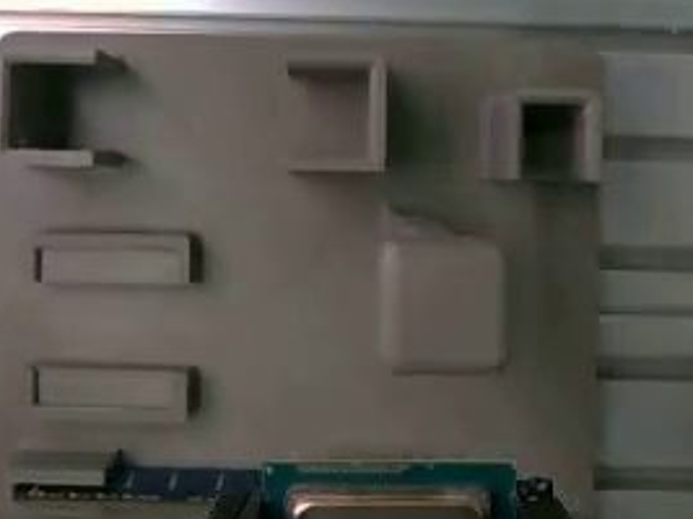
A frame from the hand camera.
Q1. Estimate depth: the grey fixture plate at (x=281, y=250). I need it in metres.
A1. about 0.368 m

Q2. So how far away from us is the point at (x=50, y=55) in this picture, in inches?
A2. about 12.8 in

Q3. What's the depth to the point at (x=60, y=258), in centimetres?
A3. about 35.8 cm

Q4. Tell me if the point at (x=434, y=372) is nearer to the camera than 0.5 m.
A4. yes

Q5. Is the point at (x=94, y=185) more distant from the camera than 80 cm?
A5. no

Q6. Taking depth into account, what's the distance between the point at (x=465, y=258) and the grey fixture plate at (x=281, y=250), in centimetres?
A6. about 14.8 cm

